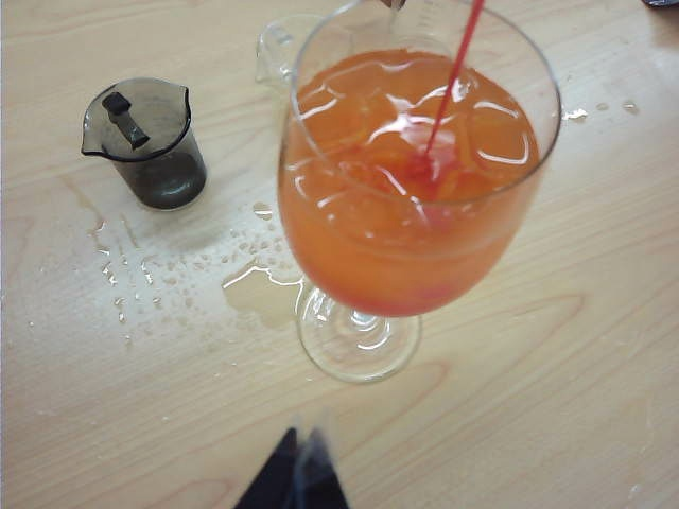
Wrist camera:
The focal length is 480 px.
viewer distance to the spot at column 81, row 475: 0.254 metres
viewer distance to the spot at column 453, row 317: 0.300 metres
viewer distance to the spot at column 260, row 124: 0.350 metres
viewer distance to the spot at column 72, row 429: 0.263 metres
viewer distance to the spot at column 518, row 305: 0.305 metres
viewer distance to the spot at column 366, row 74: 0.142 metres
